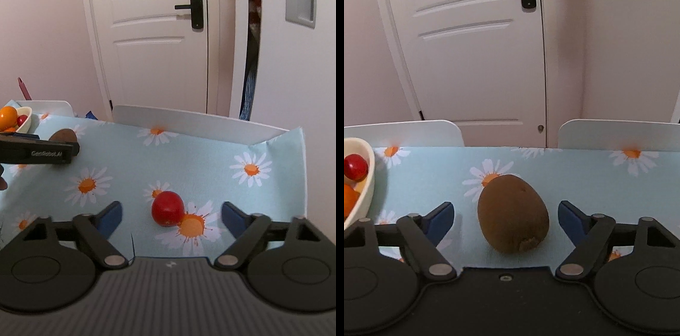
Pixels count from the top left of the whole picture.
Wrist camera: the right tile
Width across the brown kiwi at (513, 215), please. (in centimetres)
4.8 centimetres
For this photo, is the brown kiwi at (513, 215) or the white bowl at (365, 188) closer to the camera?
the brown kiwi
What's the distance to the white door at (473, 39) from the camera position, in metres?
0.959 metres
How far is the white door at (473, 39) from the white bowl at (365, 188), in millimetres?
984 millimetres
